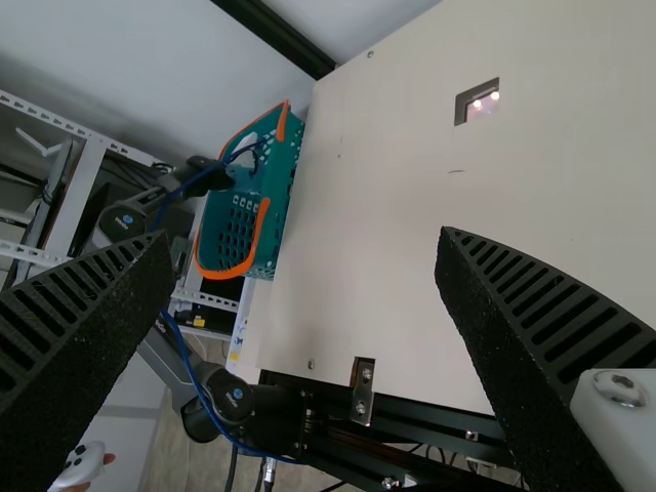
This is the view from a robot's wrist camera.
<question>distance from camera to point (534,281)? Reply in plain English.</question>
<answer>Seen from the camera, point (534,281) lies at a depth of 8.6 centimetres.</answer>
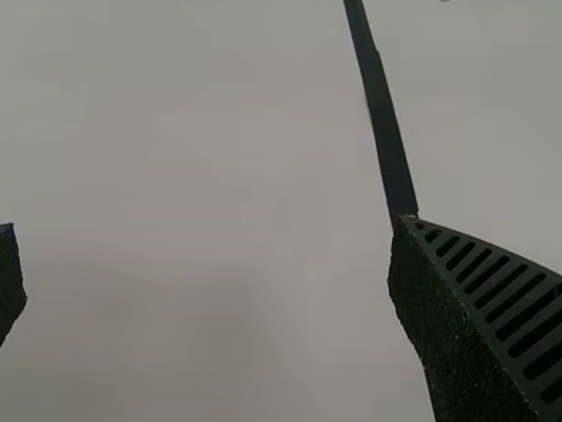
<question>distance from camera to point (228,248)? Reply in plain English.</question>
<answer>Seen from the camera, point (228,248) lies at a depth of 34.2 centimetres.</answer>
